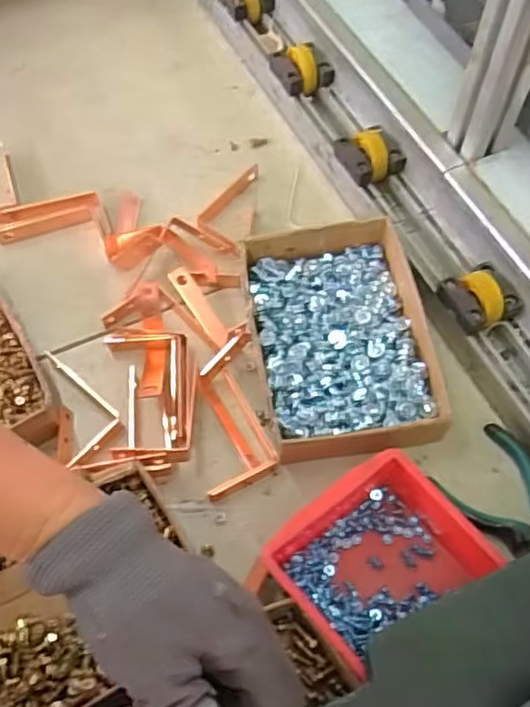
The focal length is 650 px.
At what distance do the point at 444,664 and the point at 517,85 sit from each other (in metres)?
0.468

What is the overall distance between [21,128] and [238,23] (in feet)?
0.946

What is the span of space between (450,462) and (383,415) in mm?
76

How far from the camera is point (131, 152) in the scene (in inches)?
30.11

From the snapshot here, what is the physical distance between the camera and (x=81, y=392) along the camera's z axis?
0.574m

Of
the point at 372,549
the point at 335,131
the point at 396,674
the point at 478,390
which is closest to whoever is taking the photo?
the point at 396,674

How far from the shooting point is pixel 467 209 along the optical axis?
23.70 inches

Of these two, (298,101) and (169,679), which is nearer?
(169,679)

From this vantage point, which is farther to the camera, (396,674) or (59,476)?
(396,674)

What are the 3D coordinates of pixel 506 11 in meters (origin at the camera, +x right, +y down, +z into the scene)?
(0.180, -0.251, 0.516)

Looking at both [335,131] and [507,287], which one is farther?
[335,131]

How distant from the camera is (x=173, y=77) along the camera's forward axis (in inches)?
32.72

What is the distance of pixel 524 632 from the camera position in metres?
0.389

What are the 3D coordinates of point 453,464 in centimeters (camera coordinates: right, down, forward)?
(16.1, 9.6, 54.7)

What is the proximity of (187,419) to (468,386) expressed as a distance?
0.816 ft

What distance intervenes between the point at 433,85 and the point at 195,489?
17.69 inches

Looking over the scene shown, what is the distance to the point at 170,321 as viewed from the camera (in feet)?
2.082

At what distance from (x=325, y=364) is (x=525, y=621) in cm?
25.6

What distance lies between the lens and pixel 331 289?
0.615 meters

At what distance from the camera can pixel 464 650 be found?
15.08 inches

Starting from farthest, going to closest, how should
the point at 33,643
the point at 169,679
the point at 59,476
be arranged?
1. the point at 33,643
2. the point at 59,476
3. the point at 169,679

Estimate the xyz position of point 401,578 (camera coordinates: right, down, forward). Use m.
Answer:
(0.105, 0.174, 0.483)

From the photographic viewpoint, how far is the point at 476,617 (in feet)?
1.293
